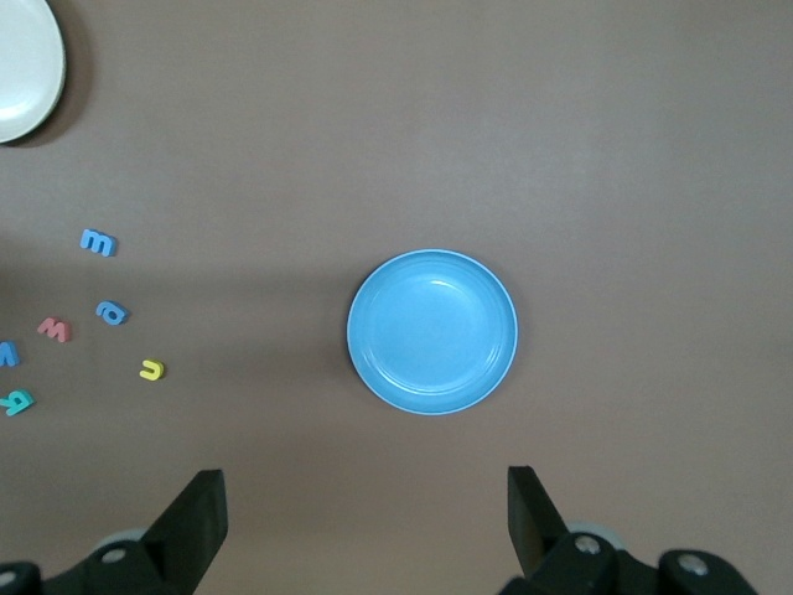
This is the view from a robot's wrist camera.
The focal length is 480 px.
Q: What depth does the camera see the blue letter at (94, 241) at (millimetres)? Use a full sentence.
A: The blue letter at (94, 241) appears at a camera distance of 570 mm.
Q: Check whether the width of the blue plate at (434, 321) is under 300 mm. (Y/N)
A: Y
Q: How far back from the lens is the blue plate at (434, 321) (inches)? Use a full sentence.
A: The blue plate at (434, 321) is at a depth of 22.6 in.
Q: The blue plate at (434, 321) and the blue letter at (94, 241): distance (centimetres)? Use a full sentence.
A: Between the blue plate at (434, 321) and the blue letter at (94, 241), the distance is 41.8 cm.
